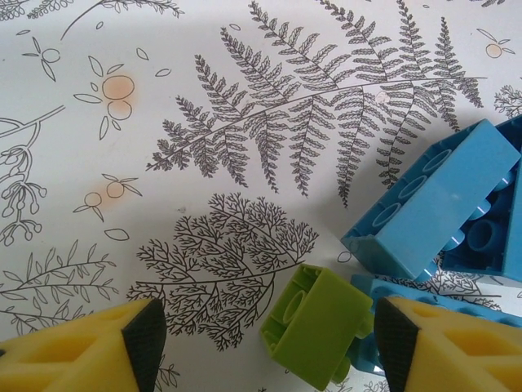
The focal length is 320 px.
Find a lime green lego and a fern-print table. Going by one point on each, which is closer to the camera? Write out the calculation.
Lime green lego: at (314, 327), depth ≈ 9.5 cm
Fern-print table: at (204, 122), depth ≈ 13.4 cm
Compare the depths: 9.5 < 13.4
Closer to the camera: lime green lego
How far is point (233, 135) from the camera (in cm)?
13.5
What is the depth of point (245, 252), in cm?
12.7
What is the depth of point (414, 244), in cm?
10.4
